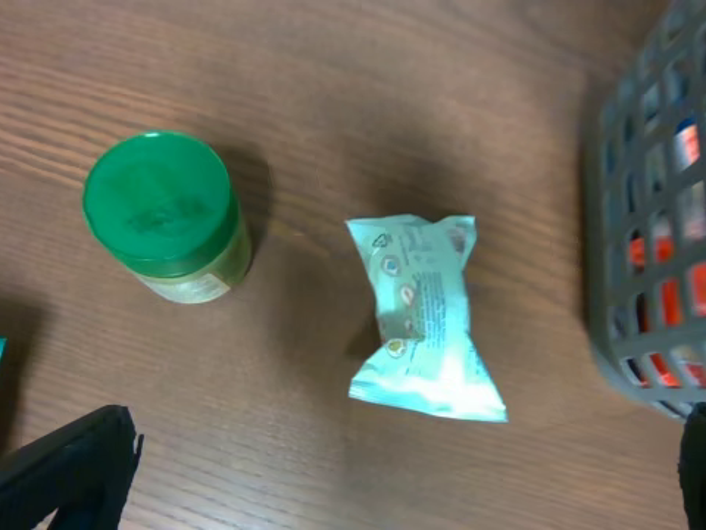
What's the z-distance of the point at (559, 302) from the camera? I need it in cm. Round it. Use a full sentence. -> The estimated depth of the point at (559, 302) from the camera is 31 cm.
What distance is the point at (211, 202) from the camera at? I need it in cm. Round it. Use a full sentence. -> Along the camera's viewing axis, the point at (211, 202) is 22 cm out.
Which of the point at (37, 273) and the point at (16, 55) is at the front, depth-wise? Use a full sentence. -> Looking at the point at (37, 273) and the point at (16, 55), what sits nearer the lens is the point at (37, 273).
